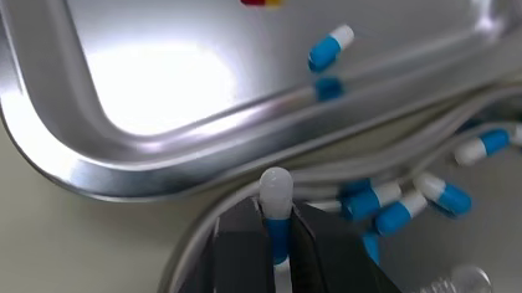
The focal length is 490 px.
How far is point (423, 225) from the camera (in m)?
0.169
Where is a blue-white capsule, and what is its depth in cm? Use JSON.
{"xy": [326, 52], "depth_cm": 18.2}
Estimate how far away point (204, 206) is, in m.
0.171
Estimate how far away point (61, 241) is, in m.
0.168
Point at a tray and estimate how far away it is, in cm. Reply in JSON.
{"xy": [143, 85], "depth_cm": 18.5}
